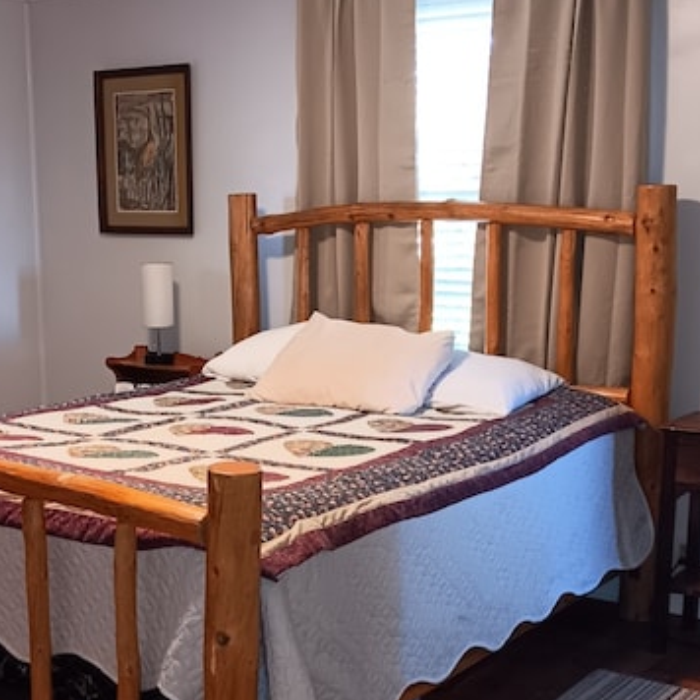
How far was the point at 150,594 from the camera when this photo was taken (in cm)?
248

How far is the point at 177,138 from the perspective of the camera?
16.6ft

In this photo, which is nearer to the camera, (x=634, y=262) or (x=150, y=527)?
(x=150, y=527)

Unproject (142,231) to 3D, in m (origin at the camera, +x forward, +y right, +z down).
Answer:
(5.23, -0.83, -0.48)

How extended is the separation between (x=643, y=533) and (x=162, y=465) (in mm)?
1659

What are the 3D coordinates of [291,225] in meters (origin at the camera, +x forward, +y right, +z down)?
(4.66, -0.21, -0.44)

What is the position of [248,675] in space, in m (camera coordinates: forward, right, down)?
(2.29, -0.18, 0.58)

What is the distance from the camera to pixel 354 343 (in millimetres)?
4079

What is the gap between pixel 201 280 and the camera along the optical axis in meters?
5.13

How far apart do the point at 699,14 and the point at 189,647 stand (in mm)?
2608

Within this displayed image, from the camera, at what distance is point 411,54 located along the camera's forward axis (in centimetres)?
443

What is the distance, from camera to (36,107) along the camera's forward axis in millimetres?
5498

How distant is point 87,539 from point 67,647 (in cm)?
25

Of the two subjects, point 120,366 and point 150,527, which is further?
point 120,366

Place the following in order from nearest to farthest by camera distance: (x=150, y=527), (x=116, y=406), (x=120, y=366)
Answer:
(x=150, y=527), (x=116, y=406), (x=120, y=366)

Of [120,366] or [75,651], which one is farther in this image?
[120,366]

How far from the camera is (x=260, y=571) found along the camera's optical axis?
2310 millimetres

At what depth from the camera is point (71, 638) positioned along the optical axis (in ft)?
8.55

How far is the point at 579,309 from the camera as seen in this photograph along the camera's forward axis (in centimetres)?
420

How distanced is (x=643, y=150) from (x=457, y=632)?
179 centimetres

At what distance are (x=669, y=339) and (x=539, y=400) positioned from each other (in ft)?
1.40

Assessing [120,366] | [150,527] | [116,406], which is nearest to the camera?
[150,527]

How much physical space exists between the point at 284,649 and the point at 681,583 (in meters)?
1.88
